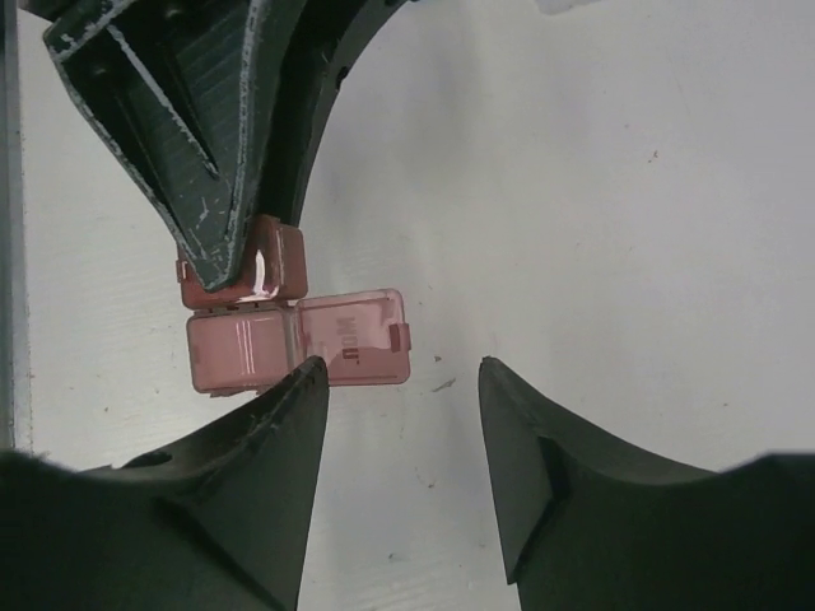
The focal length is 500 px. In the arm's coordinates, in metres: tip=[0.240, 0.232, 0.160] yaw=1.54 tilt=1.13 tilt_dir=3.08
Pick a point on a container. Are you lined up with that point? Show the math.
Container: pixel (299, 334)
Where the gripper would land if lowered vertically: (402, 371)
Gap right in the picture ~ -0.033 m
Gap up in the picture ~ 0.012 m
Picture right, in the arm's axes = (cos(yaw), sin(yaw)) = (cos(1.54), sin(1.54)) = (0.031, 1.000)
Picture up, in the arm's axes = (-sin(yaw), cos(yaw)) = (-1.000, 0.031)
Move = gap right * picture right + gap up * picture up = -0.033 * (0.031, 1.000) + 0.012 * (-1.000, 0.031) = (-0.013, -0.033) m
Goal = tip + move = (0.240, 0.232) + (-0.013, -0.033) = (0.227, 0.199) m
Length of the move = sqrt((-0.013)**2 + (-0.033)**2) = 0.035 m
Lined up (within 0.02 m)? 0.035 >= 0.02, so no
